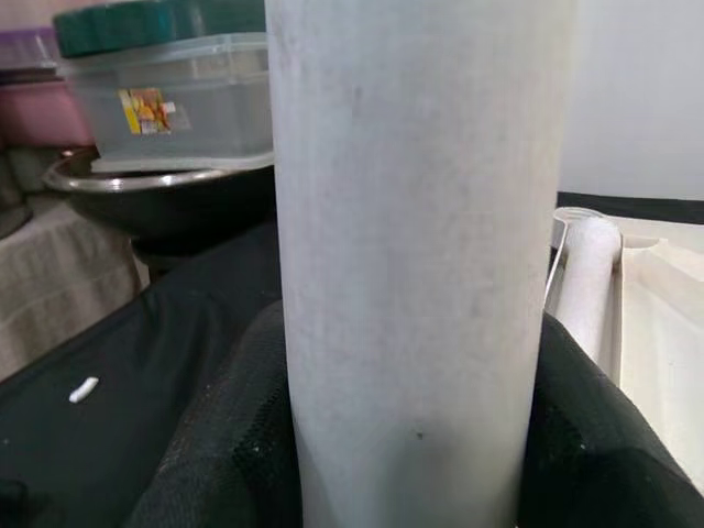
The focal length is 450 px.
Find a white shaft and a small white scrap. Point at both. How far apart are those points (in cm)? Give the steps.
White shaft: at (419, 109), depth ≈ 4.9 cm
Small white scrap: at (81, 393), depth ≈ 29.4 cm
Difference across the image ≈ 21.5 cm
Depth difference = 29.4 - 4.9 = 24.5 cm
Distance = sqrt(difference across the image^2 + depth difference^2) = sqrt(21.5^2 + 24.5^2) = 32.6 cm
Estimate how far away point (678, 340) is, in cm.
27.0
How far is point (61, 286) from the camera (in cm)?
64.4
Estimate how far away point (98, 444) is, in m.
0.25
